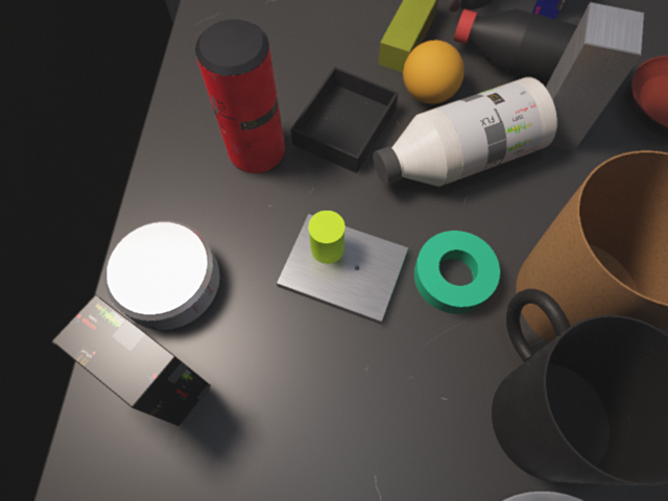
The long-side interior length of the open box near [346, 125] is 0.080 m.
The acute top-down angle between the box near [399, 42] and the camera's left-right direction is 66 deg.
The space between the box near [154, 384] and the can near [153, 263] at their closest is 0.005 m.
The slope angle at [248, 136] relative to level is 90 deg.
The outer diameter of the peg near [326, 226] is 0.028 m.
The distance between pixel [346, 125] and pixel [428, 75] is 0.089 m.
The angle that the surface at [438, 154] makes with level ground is 50 deg.
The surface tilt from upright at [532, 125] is 43 deg.
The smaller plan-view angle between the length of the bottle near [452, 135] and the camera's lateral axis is 22 deg.
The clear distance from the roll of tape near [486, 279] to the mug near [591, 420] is 0.027 m.
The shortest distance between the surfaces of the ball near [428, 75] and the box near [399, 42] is 0.004 m.
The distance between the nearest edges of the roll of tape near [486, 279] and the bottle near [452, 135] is 0.042 m.
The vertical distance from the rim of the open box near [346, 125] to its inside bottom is 0.022 m.
